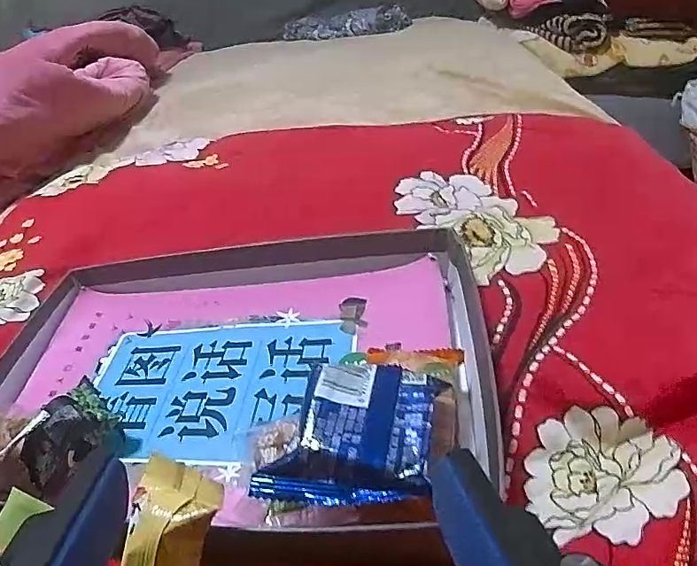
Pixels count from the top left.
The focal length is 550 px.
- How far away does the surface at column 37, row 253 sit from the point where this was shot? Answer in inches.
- 19.6 in
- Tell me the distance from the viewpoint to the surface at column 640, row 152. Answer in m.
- 0.508 m
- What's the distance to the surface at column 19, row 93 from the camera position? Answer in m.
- 0.723 m
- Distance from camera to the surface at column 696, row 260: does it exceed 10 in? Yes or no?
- yes
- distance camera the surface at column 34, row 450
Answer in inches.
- 9.5 in
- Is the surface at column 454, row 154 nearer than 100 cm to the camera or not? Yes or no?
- yes
